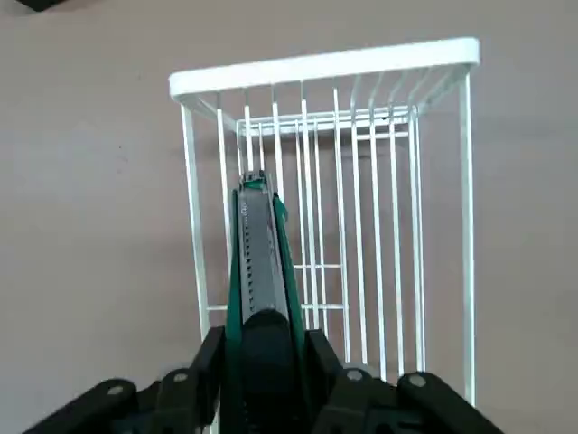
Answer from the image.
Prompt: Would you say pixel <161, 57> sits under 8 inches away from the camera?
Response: No.

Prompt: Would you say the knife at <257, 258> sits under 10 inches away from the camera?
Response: Yes.

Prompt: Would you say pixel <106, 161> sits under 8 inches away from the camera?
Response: No.

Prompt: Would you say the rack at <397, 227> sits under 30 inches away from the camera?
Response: Yes.

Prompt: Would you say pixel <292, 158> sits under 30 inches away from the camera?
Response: Yes.

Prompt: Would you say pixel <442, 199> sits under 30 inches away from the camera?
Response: Yes.

